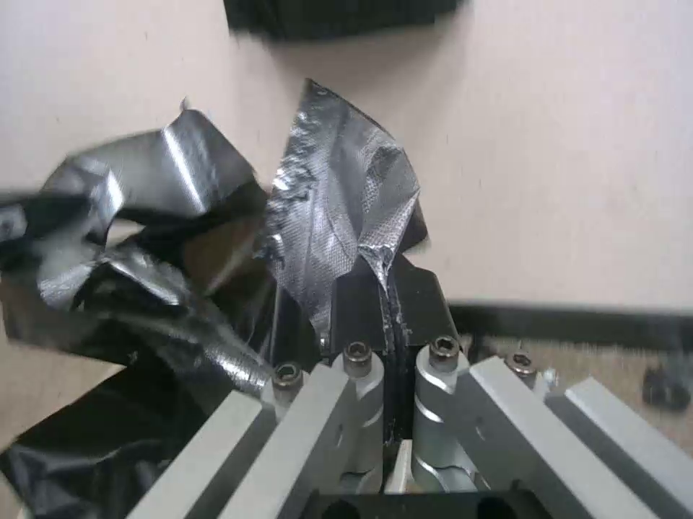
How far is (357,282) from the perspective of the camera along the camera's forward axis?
0.133 m
